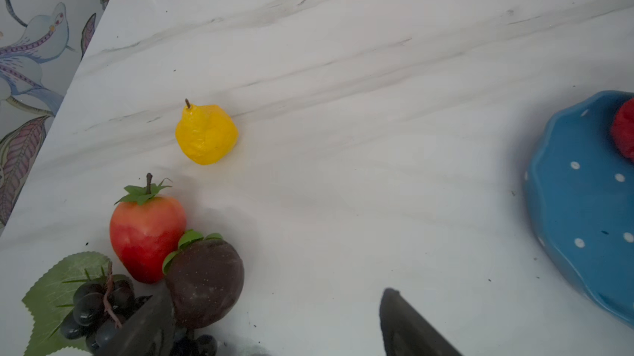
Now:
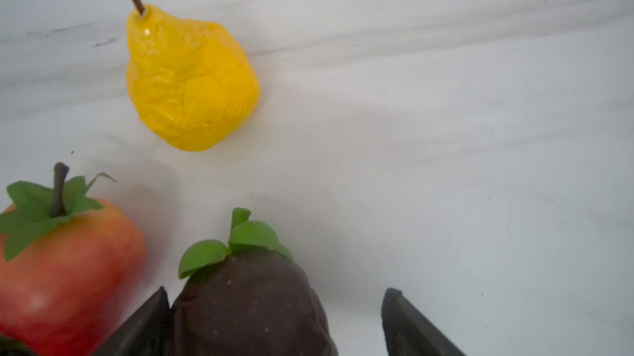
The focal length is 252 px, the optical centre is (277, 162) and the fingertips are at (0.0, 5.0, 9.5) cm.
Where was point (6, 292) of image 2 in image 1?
[132, 226]
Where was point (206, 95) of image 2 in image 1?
[214, 136]
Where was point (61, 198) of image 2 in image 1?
[149, 188]
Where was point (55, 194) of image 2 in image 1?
[147, 186]
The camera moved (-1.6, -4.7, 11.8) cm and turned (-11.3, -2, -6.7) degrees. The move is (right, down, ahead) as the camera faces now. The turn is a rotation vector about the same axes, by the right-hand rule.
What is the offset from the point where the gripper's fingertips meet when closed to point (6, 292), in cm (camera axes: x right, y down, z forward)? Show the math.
Match in image 1: (132, 226)
Lens distortion: small
With the camera's turn undone = (132, 226) rotated by (11.3, 2, 6.7) degrees = (143, 158)
Parallax in x = 143 − 6 = 137 px
Pixels from centre = 143 − 277 = -134 px
Depth = (focal length × move right − pixels from centre × move ahead) ÷ parallax = (252 × (-1.6) − (-134) × 11.8) ÷ 137 = (-403.2 − (-1581.2)) ÷ 137 = 1178 ÷ 137 = 8.6 cm
Right of the camera ≈ -9.3 cm
Down from the camera ≈ 4.2 cm
Offset = (right, down, depth) − fingertips = (-9.3, 4.2, 8.6) − (0.0, 5.0, 9.5) = (-9.3, -0.8, -0.9) cm
If I closed now, would that point be between the fingertips? no
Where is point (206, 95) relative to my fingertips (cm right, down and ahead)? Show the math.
Match in image 1: (214, 136)
Lens distortion: small
With the camera's turn undone = (214, 136) rotated by (11.3, 2, 6.7) degrees = (227, 77)
Parallax in x = 227 − 206 = 21 px
Pixels from centre = 227 − 277 = -50 px
Depth = (focal length × move right − pixels from centre × move ahead) ÷ parallax = (252 × (-1.6) − (-50) × 11.8) ÷ 21 = (-403.2 − (-590)) ÷ 21 = 186.8 ÷ 21 = 8.9 cm
Right of the camera ≈ -2.5 cm
Down from the camera ≈ -2.2 cm
Offset = (right, down, depth) − fingertips = (-2.5, -2.2, 8.9) − (0.0, 5.0, 9.5) = (-2.5, -7.2, -0.6) cm
If I closed now, would that point be between the fingertips? no
